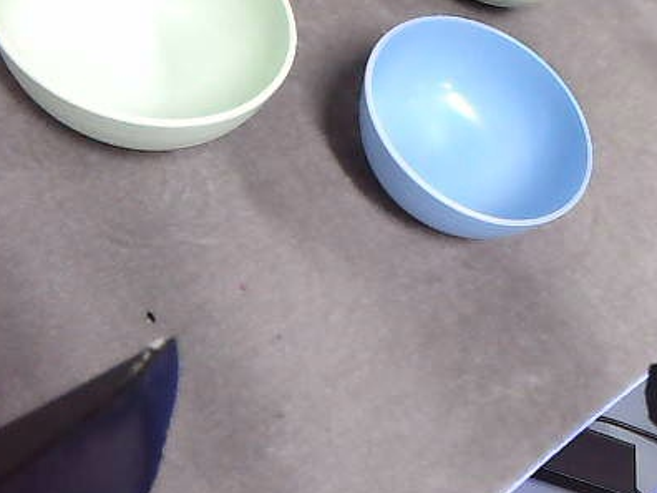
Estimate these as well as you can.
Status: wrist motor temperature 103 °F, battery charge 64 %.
Prompt: How far from the camera would you say the surface at (42, 93) is? (in inches)
Response: 13.0 inches from the camera.

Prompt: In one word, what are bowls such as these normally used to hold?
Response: Food

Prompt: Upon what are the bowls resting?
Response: The bowls are resting on a grey-brown surface that resembles fabric.

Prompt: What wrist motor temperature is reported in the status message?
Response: 103 °F

Prompt: At what distance from the camera does the blue bowl at pixel (476, 126) appear? (in inches)
Response: Close to 17.8 inches.

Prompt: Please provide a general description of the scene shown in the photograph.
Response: A blue bowl and a pale green bowl rest on a grey-brown surface, and a small part of another object is visible at the top edge. A dark, pointed shape, probably part of the gripper, enters from the lower left. Part of a device or structure with black and light sections is visible at the lower right.

